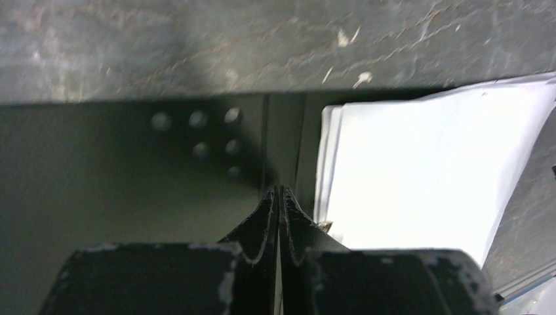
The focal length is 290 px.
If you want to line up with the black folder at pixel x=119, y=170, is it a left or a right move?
left
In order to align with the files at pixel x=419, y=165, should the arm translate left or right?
right
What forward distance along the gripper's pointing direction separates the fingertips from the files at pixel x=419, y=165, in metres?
0.043 m
